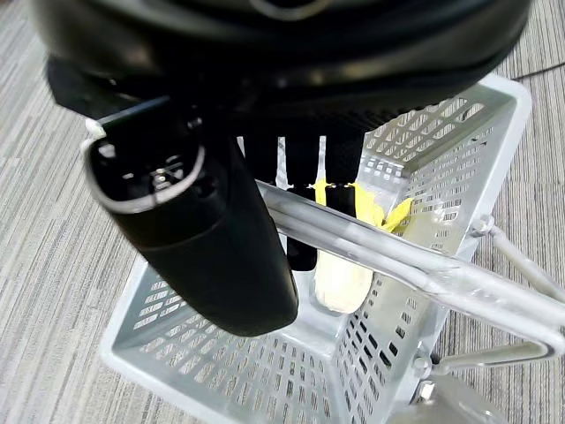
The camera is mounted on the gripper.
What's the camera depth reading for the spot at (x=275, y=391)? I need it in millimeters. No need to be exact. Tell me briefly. Somewhere near 286 mm.
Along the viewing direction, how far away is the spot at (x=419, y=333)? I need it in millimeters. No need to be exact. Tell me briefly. Roughly 223 mm.
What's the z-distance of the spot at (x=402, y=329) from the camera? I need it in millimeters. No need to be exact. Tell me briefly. Depth: 250 mm.
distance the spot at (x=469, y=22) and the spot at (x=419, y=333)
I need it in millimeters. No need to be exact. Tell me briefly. Best guess: 234 mm.
